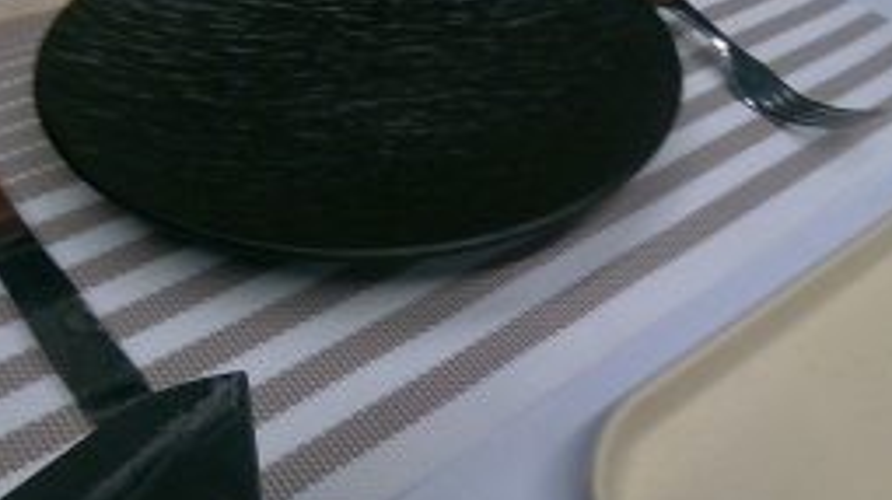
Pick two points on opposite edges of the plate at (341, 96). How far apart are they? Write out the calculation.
Actual size ≈ 19.8 cm
Opposite edges: (36, 94), (676, 94)
Size in the image = 676 - 36 = 640 px
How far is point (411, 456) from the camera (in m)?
0.188
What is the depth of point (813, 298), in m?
0.224
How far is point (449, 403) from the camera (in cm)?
19.8
